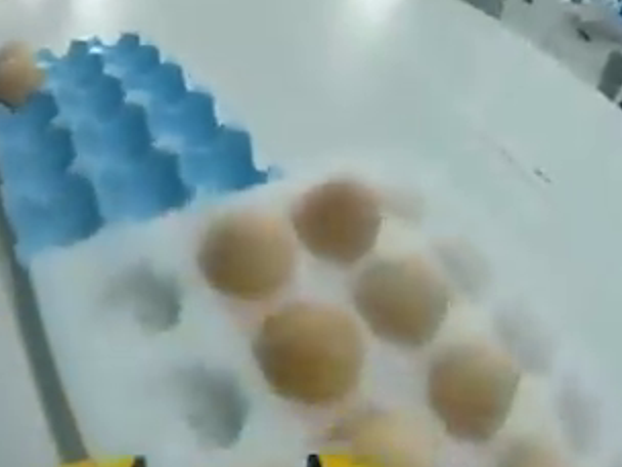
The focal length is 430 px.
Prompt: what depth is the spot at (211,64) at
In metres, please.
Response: 0.439 metres.

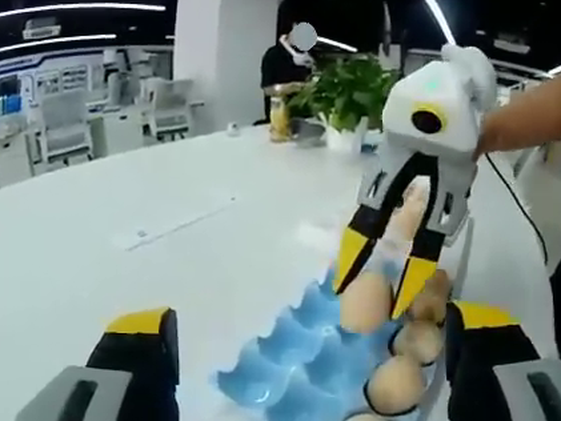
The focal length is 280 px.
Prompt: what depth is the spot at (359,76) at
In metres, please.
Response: 0.735 metres.

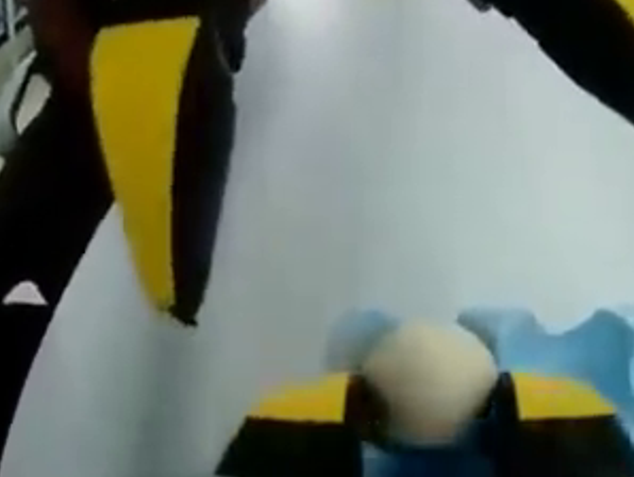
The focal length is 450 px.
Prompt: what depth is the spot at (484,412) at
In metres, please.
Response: 0.106 metres.

